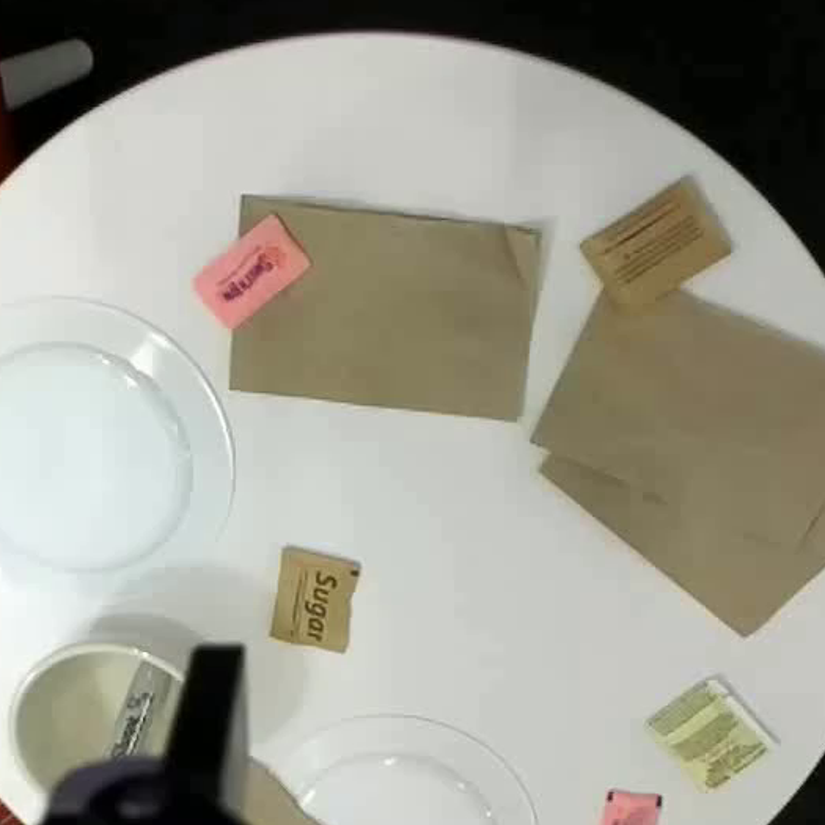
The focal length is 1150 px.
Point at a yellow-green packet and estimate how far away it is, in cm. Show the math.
Pixel: (709, 733)
Edges: (677, 760), (742, 706)
Span in pixels = sqrt((742 - 677)^2 + (760 - 706)^2) = 85 px
Physical span: about 5.3 cm
Depth = focal length * physical span / span in pixels = 1150 * 5.3 / 85 = 71.7 cm
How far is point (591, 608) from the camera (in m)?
0.693
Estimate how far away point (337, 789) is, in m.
0.755
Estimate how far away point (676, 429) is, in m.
0.646
